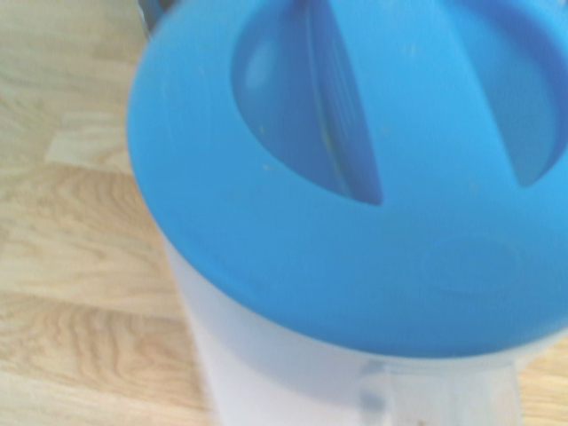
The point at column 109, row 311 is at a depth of 34.4 cm.
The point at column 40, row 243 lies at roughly 36.3 cm from the camera.
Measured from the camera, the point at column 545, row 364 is 33.6 cm away.
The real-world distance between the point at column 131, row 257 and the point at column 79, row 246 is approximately 3.7 cm.
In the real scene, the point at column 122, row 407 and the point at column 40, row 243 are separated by 12.3 cm, point to point.
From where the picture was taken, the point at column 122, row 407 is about 32.0 cm away.
